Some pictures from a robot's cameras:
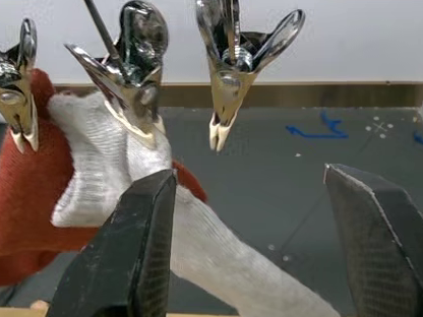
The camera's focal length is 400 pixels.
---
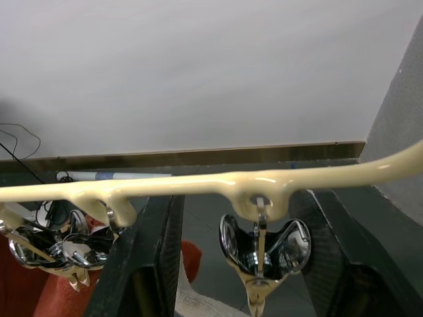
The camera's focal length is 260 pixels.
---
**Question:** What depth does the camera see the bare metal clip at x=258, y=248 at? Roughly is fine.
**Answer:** ~80 mm

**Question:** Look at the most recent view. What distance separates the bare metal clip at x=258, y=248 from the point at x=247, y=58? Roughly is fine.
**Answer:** ~711 mm

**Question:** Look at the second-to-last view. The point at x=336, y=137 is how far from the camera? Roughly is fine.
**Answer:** ~988 mm

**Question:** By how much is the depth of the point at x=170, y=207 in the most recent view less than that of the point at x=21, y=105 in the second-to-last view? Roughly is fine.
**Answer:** 92 mm

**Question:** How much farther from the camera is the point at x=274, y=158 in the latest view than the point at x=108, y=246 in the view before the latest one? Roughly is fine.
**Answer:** 938 mm

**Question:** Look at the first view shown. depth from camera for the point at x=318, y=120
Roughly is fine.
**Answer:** ~1021 mm

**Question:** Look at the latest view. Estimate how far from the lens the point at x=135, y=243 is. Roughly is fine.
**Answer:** ~61 mm

